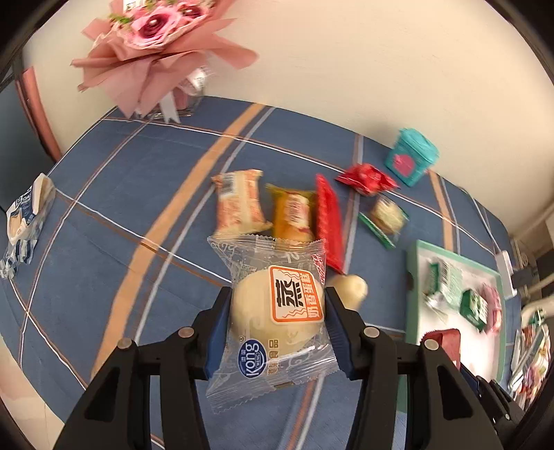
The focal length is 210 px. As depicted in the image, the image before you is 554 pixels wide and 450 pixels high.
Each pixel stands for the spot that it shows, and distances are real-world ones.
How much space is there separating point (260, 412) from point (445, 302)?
0.838 feet

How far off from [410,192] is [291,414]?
0.40m

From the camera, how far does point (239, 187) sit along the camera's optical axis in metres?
0.25

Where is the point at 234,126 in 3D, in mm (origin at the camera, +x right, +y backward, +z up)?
(-79, -360, 212)

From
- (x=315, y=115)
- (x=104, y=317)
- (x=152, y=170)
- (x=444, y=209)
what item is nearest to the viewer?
(x=104, y=317)

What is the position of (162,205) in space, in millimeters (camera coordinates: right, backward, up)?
(-155, -258, 43)

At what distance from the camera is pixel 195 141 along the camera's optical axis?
32.7cm

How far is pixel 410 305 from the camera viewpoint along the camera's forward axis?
0.746 ft

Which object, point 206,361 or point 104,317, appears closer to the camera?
point 206,361

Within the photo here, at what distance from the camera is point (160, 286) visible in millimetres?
209

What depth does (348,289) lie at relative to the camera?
20.7 cm

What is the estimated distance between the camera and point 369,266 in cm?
25.8

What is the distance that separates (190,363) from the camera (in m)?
0.06

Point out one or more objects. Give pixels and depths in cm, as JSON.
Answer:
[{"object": "soft steamed cake packet", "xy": [277, 312], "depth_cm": 9.2}]

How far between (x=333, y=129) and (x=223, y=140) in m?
0.23

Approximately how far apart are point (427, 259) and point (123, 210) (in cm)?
46.4

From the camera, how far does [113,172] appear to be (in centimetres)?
27.6

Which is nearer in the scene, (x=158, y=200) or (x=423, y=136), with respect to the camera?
(x=158, y=200)
